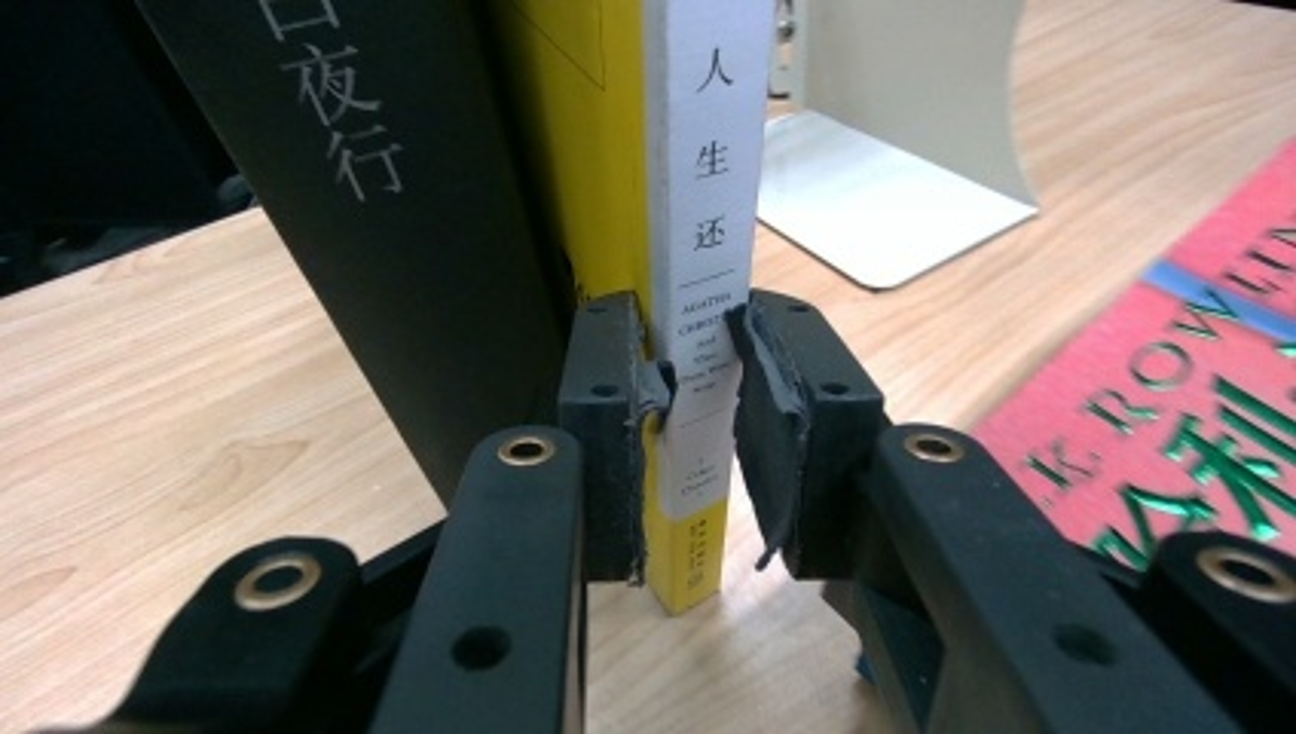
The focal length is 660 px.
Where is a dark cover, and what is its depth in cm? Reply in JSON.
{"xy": [334, 84], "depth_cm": 9.1}
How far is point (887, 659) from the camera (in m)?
0.073
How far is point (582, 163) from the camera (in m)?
0.101
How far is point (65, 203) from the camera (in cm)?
141.2
